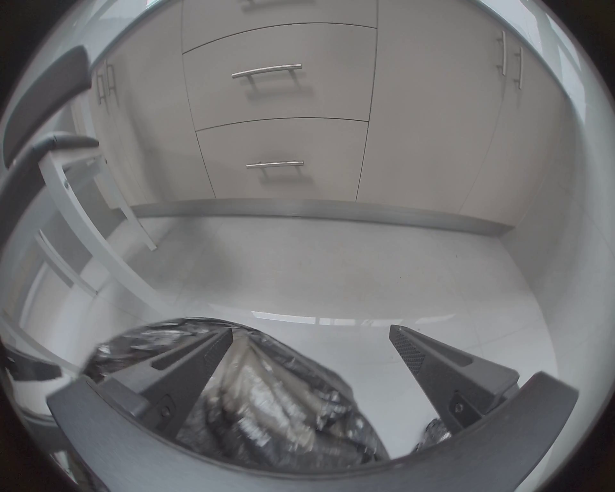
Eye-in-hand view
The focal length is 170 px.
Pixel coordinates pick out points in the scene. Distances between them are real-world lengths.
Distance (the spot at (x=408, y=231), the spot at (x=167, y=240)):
36.5 inches
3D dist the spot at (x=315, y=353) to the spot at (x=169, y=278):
18.4 inches
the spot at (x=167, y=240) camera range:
20.8 inches
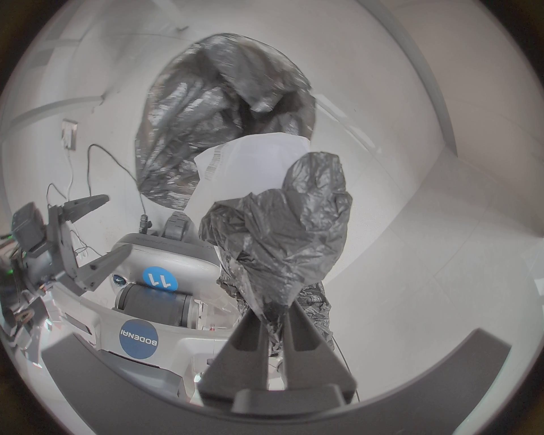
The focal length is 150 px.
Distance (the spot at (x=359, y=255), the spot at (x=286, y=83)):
37.7 inches
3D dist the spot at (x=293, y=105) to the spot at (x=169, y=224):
17.7 inches
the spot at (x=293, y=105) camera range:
6.6 inches
